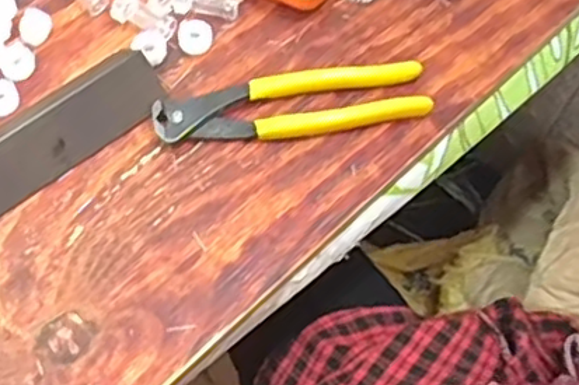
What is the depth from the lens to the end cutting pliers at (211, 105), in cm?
48.4
